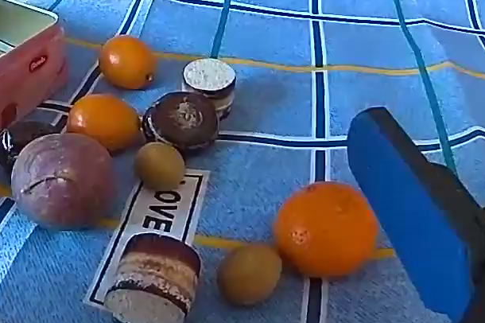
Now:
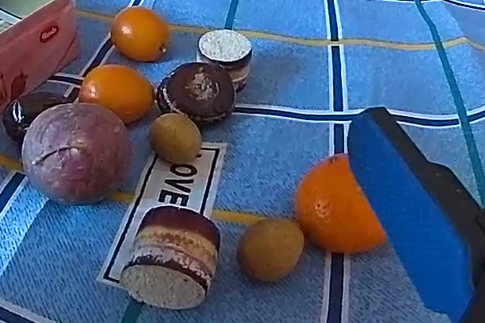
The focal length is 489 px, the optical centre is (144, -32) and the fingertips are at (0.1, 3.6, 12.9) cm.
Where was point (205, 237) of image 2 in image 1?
[185, 263]
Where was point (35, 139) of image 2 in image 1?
[23, 168]
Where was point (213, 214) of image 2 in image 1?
[195, 240]
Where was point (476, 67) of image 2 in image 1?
[459, 91]
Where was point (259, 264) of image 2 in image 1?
[238, 289]
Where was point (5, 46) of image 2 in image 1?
out of view
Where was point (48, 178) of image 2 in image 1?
[36, 206]
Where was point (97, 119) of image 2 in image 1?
[82, 150]
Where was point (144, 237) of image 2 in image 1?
[127, 263]
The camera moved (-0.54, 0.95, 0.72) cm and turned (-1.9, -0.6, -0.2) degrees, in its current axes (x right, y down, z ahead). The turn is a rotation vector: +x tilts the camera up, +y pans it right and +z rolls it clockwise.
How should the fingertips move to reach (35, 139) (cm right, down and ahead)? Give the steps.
In image 1: (23, 168)
Lens distortion: too large to triangulate
Depth ≈ 19.8 cm
Right of the camera ≈ -4.7 cm
Down from the camera ≈ 7.4 cm
From the fingertips = (right, down, depth) - fingertips = (-4.7, 7.4, 19.8) - (0.1, 3.6, 12.9) = (-4.8, 3.8, 6.9) cm
Between the fingers? no
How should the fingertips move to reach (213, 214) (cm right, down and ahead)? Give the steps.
In image 1: (195, 240)
Lens distortion: significant, but it mostly cancels in the depth
With the camera's turn undone = (195, 240) rotated by (1.9, 0.6, 0.2) degrees = (198, 220)
Parallax in x = 198 - 213 = -15 px
Pixels from centre = 198 - 144 = 54 px
Depth = (focal length × move right - pixels from centre × move ahead) / parallax = (489 × (-0.54) - 54 × 0.72) / (-15) = (-264.06 - 38.88) / (-15) = -302.94 / (-15) = 20.2 cm
Right of the camera ≈ 3.2 cm
Down from the camera ≈ 11.2 cm
From the fingertips = (right, down, depth) - fingertips = (3.2, 11.2, 20.2) - (0.1, 3.6, 12.9) = (3.1, 7.6, 7.3) cm
Between the fingers? no
